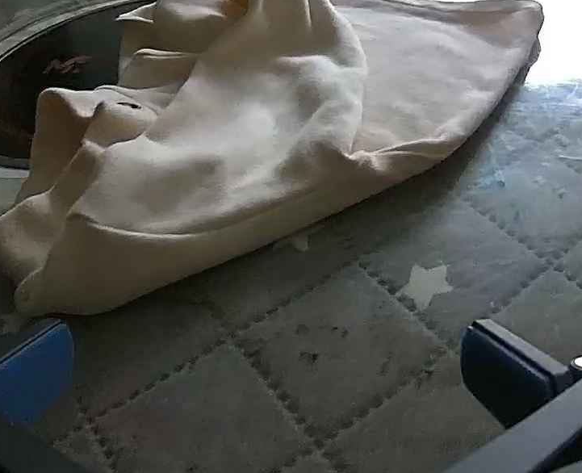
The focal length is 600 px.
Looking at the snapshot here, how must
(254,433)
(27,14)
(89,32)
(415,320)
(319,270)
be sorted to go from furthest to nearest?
(27,14) > (89,32) > (319,270) > (415,320) > (254,433)

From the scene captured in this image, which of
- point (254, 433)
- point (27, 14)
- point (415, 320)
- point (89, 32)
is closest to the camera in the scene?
point (254, 433)

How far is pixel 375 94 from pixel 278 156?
7.7 centimetres

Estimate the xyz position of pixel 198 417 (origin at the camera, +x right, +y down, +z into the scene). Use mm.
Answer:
(-29, 58, 184)

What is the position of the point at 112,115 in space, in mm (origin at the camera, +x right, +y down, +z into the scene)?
(-76, -51, 244)

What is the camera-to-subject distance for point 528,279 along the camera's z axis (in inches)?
8.26

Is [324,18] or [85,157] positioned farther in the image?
[324,18]

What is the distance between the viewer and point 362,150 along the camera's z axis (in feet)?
0.86

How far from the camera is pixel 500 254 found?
0.723 ft

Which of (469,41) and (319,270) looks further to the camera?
(469,41)

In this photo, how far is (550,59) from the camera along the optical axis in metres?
0.33

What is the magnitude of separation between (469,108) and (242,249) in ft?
0.42

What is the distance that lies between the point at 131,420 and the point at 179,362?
0.088 feet

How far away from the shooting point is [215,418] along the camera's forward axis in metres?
0.18

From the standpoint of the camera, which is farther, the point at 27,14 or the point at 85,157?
the point at 27,14

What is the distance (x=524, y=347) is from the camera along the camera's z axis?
0.11 metres

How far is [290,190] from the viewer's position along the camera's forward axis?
23.5 cm

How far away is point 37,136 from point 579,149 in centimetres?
26.3

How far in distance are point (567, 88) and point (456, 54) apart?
0.222 ft

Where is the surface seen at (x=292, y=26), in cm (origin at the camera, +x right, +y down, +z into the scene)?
(0.1, -12.1, 33.1)

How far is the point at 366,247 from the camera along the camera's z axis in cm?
23.1

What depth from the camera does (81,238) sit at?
20.4 cm

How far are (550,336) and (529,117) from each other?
0.446 ft
